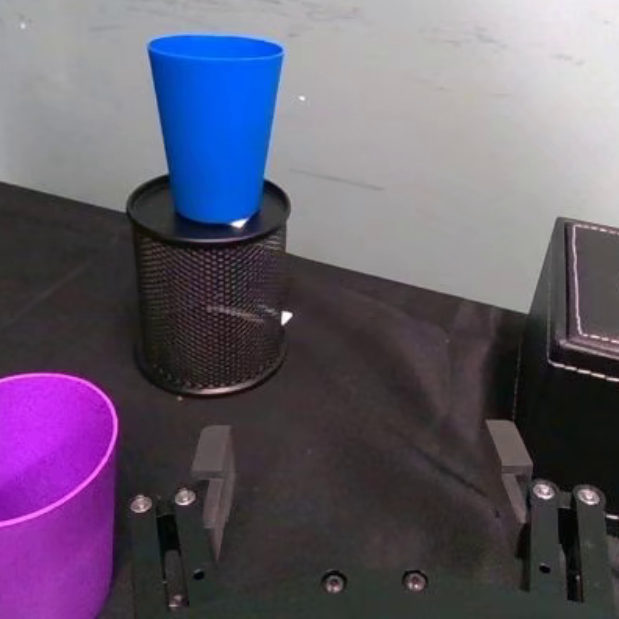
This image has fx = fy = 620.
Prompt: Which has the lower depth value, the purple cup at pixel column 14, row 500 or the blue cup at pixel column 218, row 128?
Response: the purple cup

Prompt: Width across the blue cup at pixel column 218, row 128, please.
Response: 51 millimetres

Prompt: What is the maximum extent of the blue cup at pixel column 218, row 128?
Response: 98 millimetres

